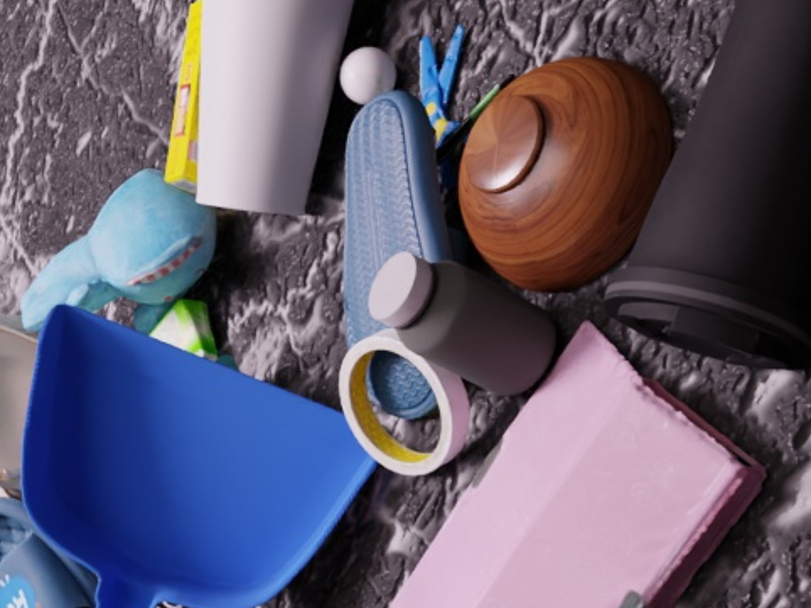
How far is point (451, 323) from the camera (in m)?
0.888
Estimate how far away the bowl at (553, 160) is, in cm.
93.2
